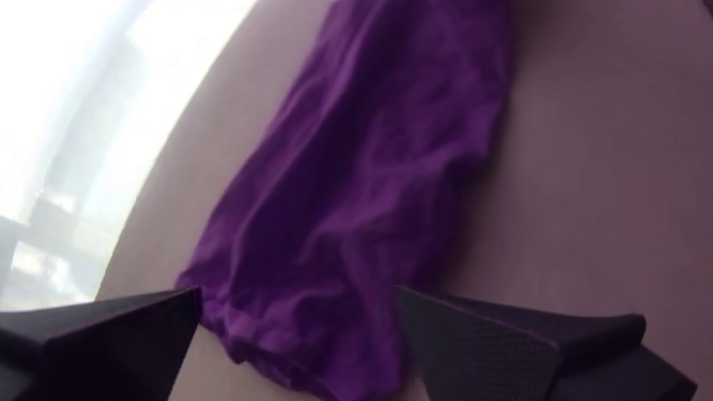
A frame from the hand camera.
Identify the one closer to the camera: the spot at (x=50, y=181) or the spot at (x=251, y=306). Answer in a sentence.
The spot at (x=251, y=306) is closer.
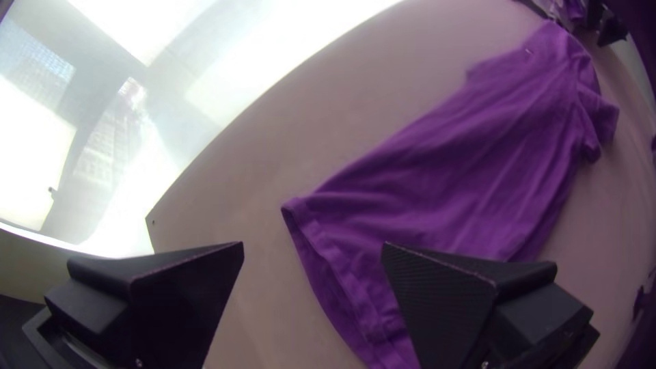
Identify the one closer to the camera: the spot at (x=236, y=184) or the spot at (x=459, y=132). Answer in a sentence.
The spot at (x=459, y=132) is closer.
